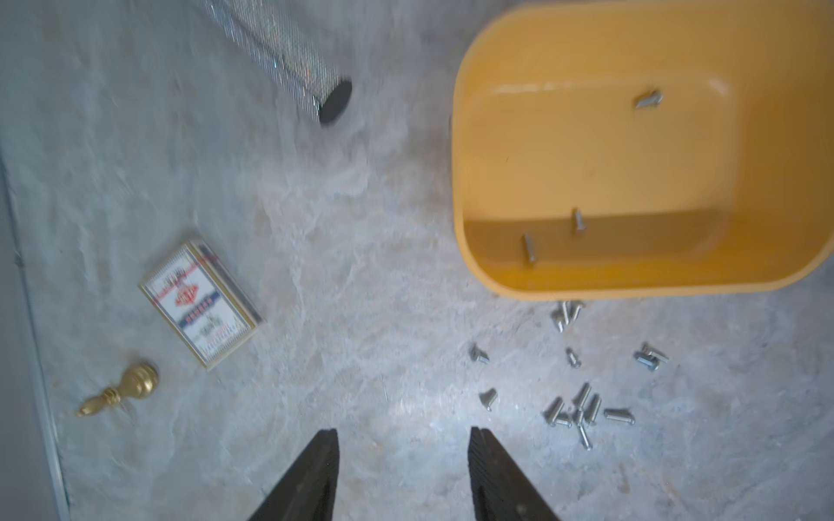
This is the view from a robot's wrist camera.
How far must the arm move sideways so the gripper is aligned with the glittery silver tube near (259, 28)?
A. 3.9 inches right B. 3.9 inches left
B
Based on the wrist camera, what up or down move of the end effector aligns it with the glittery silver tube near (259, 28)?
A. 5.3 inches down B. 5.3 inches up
B
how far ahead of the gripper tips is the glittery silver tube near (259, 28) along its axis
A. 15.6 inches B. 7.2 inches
B
